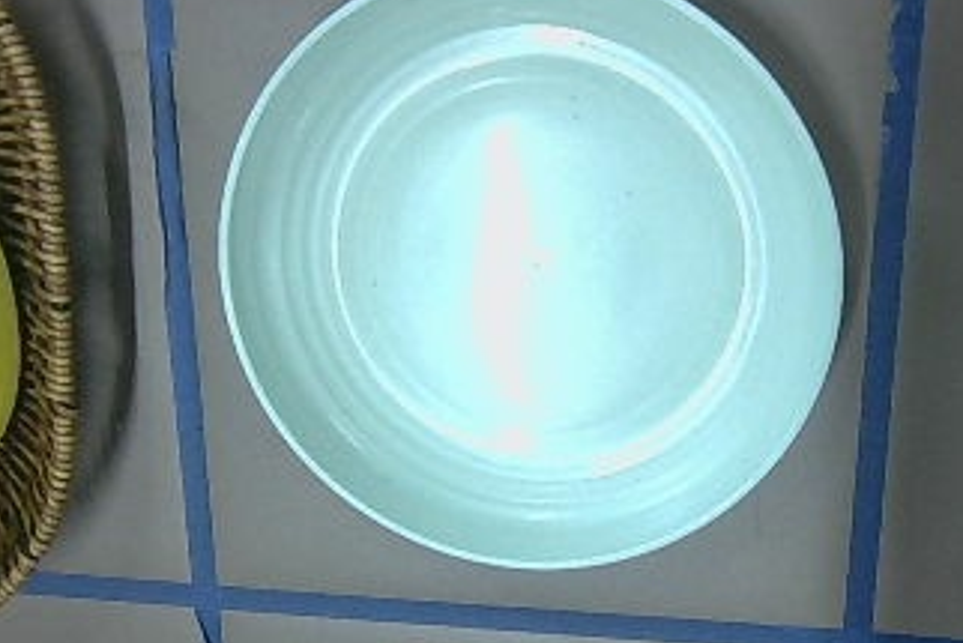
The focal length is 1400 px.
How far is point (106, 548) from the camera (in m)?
0.517
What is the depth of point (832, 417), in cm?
46.2
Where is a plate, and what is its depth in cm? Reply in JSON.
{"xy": [530, 234], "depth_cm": 44.9}
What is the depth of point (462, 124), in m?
0.440
